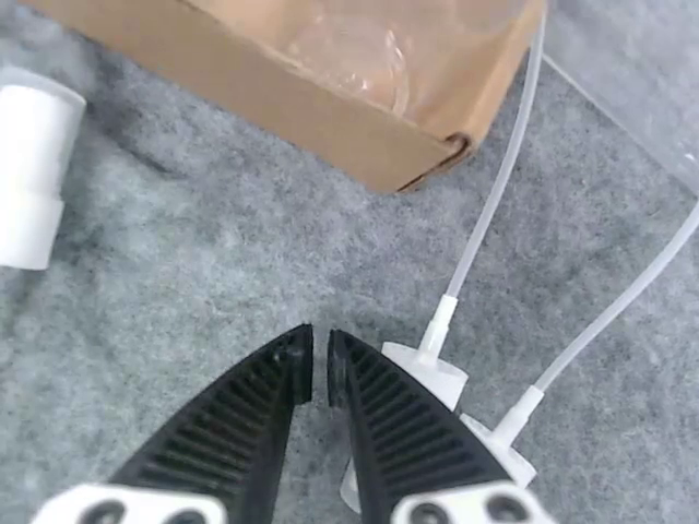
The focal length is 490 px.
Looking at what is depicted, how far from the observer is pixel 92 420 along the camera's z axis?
124 millimetres

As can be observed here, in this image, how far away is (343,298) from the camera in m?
0.137

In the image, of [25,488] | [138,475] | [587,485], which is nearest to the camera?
[138,475]

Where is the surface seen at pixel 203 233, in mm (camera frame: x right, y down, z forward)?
(-41, -8, 132)

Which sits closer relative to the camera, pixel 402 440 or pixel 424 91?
pixel 402 440

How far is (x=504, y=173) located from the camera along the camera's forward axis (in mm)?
149

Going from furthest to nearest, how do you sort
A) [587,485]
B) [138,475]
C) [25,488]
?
[587,485]
[25,488]
[138,475]

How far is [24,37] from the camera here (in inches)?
4.99

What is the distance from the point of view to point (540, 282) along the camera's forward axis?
149 millimetres

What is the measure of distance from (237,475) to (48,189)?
0.083 metres

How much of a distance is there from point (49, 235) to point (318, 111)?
0.235ft

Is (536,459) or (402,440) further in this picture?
(536,459)

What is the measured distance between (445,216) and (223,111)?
0.069 m

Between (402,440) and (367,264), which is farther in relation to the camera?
(367,264)

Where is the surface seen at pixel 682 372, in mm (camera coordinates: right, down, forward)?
(102, 35, 156)

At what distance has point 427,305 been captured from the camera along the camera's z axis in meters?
0.142

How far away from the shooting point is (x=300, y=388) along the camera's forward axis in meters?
0.118

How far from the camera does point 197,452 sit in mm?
86

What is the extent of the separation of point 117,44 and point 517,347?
0.136m

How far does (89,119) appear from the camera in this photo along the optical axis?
12.8 cm

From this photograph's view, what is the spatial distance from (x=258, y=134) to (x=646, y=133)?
122mm

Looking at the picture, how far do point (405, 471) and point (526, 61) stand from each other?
5.01 inches

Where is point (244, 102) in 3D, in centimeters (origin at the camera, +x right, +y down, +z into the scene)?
(-2.8, -4.0, 12.2)
